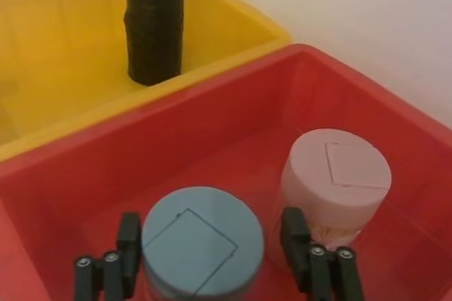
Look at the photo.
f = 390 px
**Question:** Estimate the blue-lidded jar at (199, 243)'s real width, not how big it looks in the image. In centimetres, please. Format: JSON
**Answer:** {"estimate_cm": 5.1}

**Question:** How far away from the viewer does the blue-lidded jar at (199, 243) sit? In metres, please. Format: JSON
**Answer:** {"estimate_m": 0.154}

